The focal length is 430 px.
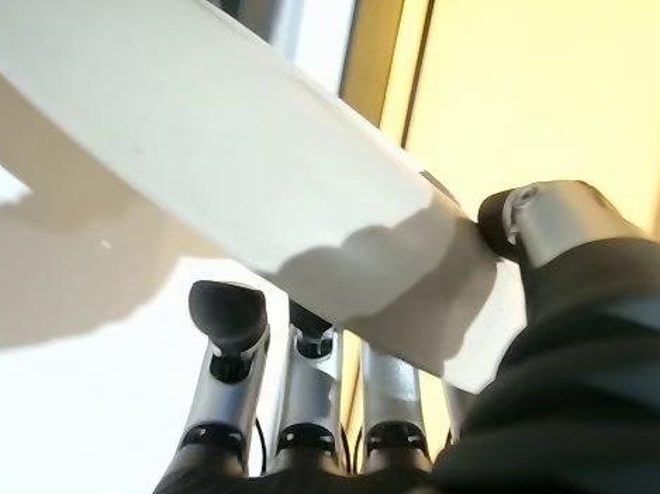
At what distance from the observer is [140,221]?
0.782ft

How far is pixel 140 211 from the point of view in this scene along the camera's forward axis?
23.7 centimetres

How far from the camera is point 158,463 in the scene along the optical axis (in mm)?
289

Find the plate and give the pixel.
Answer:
(210,138)

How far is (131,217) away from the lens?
233mm

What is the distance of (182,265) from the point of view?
273 mm

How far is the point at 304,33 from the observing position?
1.111 feet
